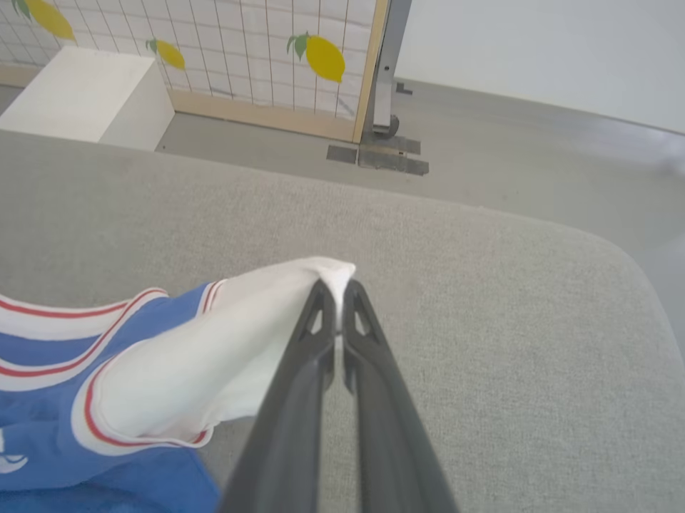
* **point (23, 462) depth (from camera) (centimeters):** 15.9
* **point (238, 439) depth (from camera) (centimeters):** 22.4
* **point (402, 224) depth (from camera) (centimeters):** 34.7
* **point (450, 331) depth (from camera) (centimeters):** 29.0
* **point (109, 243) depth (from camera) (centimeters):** 28.3
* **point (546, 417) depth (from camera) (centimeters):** 27.0
